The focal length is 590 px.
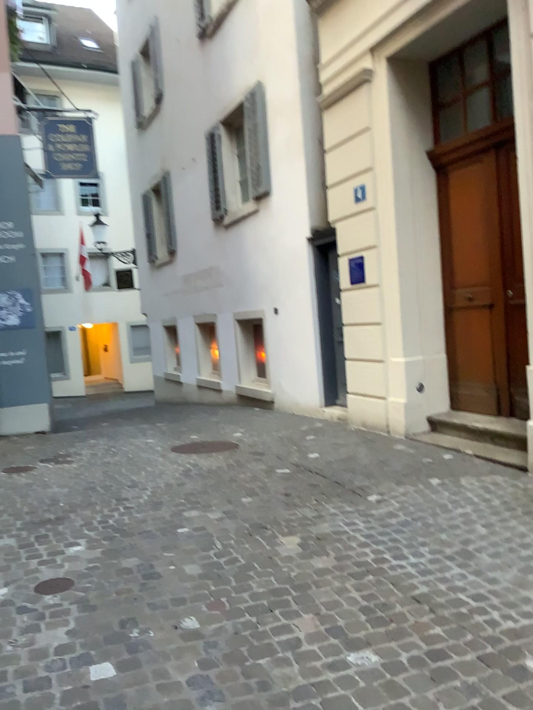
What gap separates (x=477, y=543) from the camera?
3.23m

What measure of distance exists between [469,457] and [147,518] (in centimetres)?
264

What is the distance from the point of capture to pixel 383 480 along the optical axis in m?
4.41

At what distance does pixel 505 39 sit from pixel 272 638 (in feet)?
13.9

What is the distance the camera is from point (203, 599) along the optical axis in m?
2.66

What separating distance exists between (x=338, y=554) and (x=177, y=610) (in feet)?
3.13

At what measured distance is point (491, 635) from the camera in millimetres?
2338

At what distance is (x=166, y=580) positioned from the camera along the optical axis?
286 centimetres

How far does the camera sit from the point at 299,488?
432 centimetres

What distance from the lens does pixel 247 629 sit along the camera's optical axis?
240cm

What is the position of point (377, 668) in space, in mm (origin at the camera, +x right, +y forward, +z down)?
(405, 2135, 1161)

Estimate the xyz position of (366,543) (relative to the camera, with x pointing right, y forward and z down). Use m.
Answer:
(0.56, 3.27, 1.09)

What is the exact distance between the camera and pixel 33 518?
3729 mm

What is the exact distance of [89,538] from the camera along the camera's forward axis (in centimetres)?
339

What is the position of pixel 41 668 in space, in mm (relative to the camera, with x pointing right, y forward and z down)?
(-819, 2164, 1177)

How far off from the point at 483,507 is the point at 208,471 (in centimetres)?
217
